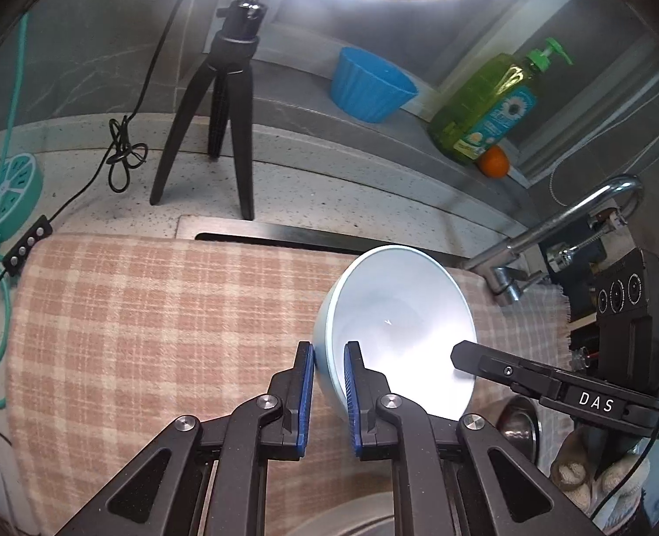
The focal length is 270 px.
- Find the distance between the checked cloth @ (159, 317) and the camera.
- Approx. 16.7 centimetres
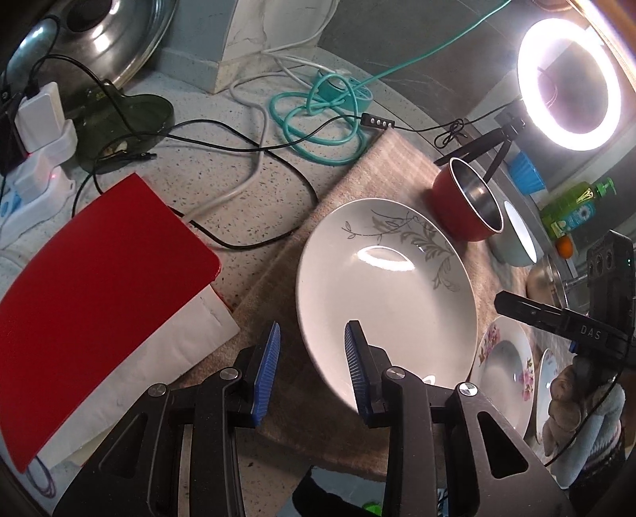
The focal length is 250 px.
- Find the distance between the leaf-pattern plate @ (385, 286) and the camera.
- Approx. 19.8 centimetres
